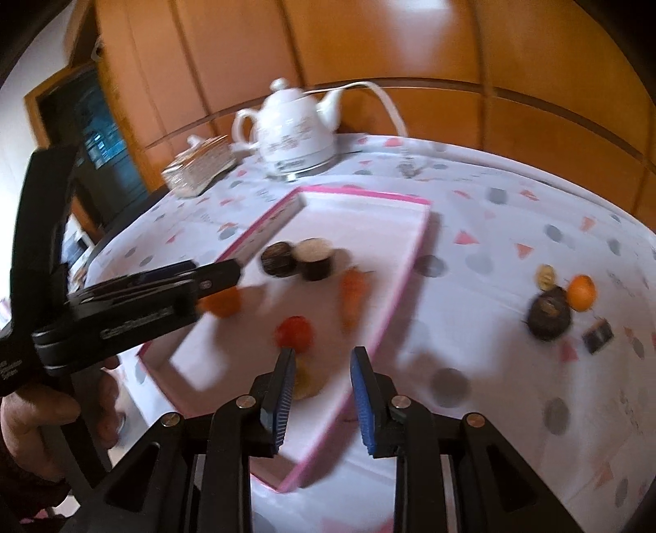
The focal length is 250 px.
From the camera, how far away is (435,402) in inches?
5.86

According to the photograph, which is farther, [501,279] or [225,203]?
[225,203]

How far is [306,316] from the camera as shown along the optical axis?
0.219m

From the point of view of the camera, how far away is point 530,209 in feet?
0.845

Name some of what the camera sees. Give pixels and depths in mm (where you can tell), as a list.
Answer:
- carrot (354,297): 207 mm
- dark fruit (550,314)
- pink-rimmed white tray (404,263)
- gold tissue box (201,166): 515 mm
- red fruit (294,332): 182 mm
- white teapot-style kettle (299,131): 376 mm

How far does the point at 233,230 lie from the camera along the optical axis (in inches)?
14.14

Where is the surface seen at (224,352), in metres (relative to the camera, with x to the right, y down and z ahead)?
(-0.088, 0.061, 0.209)

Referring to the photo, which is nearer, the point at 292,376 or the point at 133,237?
the point at 292,376

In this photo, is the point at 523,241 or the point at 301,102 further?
the point at 301,102

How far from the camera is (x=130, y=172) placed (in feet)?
8.984

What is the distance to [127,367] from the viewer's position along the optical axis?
22.1 cm

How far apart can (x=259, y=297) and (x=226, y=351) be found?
6.5 centimetres

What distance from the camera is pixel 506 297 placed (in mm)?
193

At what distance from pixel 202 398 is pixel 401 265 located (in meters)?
0.220

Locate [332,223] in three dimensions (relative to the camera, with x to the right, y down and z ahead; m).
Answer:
(0.012, -0.077, 0.307)

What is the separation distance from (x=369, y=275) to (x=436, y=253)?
7.7cm

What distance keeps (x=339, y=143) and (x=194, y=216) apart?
34.0 cm

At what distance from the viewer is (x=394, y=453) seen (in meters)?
0.065
